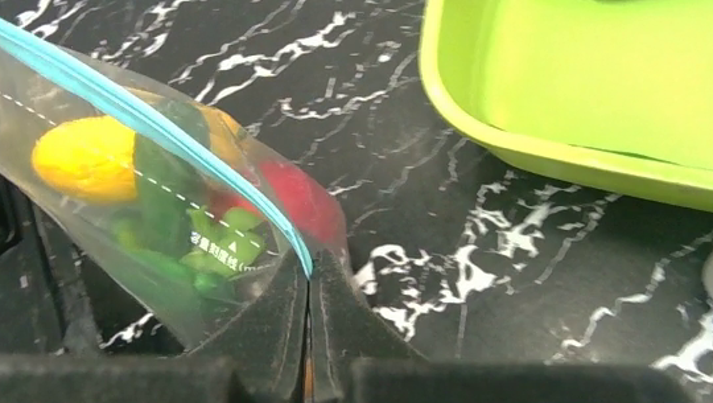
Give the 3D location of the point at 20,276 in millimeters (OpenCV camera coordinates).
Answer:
(-273, 61, 446)

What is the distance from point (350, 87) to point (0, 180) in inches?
12.86

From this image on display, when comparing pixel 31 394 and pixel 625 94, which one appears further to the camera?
pixel 625 94

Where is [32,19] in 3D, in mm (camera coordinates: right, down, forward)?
(-341, -191, 570)

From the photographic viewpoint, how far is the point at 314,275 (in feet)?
0.40

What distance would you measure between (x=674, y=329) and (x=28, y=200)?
482 millimetres

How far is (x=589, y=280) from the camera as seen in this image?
32.1cm

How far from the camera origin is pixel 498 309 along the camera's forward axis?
329 millimetres

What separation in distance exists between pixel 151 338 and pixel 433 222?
0.679ft

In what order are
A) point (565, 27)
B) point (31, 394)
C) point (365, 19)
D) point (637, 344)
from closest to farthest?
point (31, 394) → point (637, 344) → point (565, 27) → point (365, 19)

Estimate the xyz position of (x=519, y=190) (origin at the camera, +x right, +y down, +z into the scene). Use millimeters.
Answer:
(97, -7, 351)

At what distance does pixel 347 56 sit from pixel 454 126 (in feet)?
0.54

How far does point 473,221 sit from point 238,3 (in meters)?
0.28

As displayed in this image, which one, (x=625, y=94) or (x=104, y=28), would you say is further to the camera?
(x=104, y=28)

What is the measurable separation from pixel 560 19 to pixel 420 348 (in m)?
0.23

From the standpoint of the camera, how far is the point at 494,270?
0.34 meters

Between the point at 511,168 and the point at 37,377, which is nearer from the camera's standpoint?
the point at 37,377

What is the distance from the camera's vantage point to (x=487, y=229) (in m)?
0.35

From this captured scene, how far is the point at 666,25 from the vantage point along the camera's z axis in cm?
35.9

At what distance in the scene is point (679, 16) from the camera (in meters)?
0.36

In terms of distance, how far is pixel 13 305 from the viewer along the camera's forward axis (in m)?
0.44

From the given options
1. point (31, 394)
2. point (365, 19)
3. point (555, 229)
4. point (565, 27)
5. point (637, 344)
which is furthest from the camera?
point (365, 19)

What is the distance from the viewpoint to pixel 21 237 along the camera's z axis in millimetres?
462
